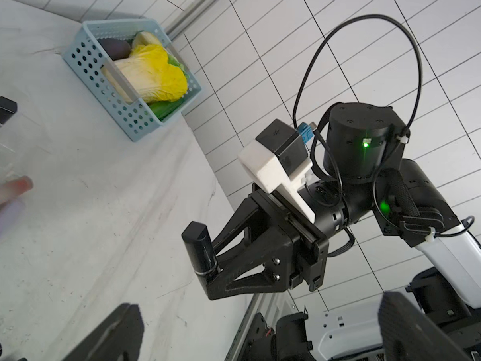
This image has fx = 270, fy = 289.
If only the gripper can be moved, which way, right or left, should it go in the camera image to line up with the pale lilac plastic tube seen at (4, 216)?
left
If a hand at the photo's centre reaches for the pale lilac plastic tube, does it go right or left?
left
